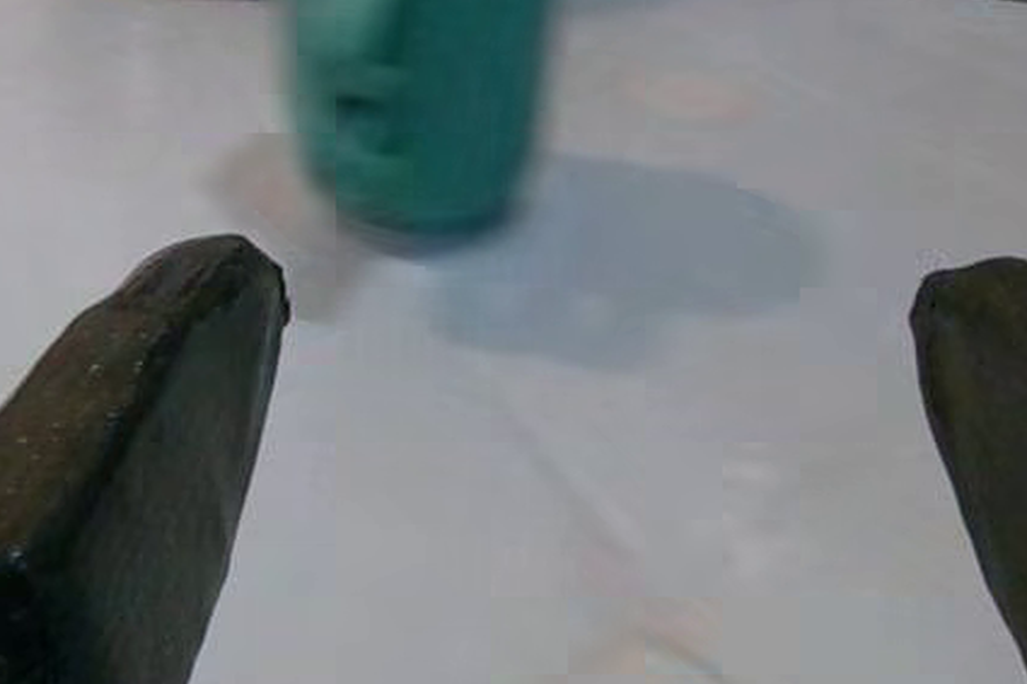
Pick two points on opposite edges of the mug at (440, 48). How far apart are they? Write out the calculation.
True span: about 6.9 cm
Opposite edges: (283, 26), (544, 63)
Apparent span = sqrt((544 - 283)^2 + (63 - 26)^2) = 264 px
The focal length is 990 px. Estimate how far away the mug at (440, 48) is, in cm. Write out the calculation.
Distance from the camera = focal length * true span / apparent span = 990 * 6.9 / 264 = 25.9 cm
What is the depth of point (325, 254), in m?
0.279
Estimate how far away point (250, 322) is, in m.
0.091
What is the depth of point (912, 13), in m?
0.525
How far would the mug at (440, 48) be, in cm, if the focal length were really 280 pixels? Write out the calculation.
Distance from the camera = focal length * true span / apparent span = 280 * 6.9 / 264 = 7.3 cm
